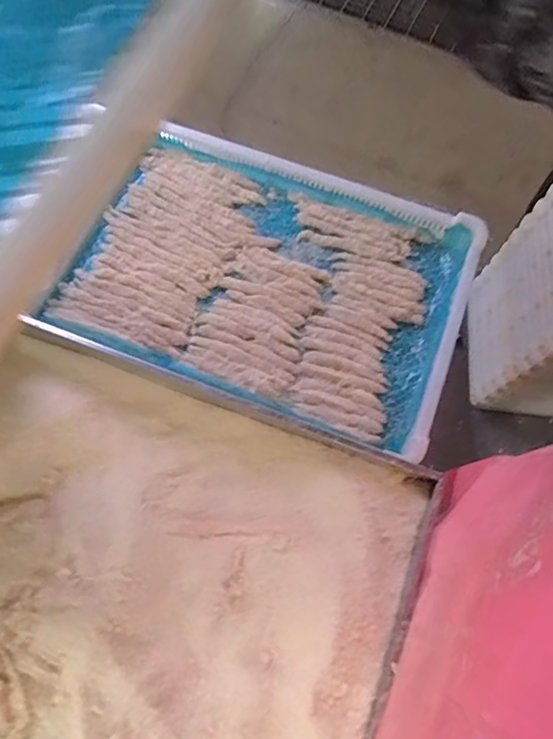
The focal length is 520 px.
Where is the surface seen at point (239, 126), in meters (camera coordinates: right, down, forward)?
(-0.148, -0.978, 2.083)

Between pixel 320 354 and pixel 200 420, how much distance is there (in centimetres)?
18.5

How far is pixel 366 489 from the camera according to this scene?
24.21 inches

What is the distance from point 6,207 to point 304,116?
203.4cm

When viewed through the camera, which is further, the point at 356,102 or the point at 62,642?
the point at 356,102

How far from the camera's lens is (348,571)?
577 millimetres

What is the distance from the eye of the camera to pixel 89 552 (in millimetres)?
602

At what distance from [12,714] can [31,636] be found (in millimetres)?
76

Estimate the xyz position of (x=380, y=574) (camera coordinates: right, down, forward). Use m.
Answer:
(0.116, 0.229, 0.577)

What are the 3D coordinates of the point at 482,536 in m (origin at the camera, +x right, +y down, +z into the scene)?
(0.158, 0.128, 0.396)

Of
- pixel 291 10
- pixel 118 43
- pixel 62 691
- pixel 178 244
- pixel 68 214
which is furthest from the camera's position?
pixel 291 10

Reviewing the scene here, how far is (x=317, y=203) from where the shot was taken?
0.78m

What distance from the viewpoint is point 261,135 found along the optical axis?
2067 millimetres

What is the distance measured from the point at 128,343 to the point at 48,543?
0.27 m

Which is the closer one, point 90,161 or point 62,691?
point 90,161

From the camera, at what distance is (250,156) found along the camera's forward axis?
789 mm

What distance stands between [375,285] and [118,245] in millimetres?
381

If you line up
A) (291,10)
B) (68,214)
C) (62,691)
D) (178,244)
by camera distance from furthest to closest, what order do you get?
(291,10)
(178,244)
(62,691)
(68,214)

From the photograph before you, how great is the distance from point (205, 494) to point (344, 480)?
17.5cm

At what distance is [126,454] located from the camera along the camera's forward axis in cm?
66.7

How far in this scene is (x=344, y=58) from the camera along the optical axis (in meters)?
1.90

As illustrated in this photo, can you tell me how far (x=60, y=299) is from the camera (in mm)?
734

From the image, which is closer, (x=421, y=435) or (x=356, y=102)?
(x=421, y=435)
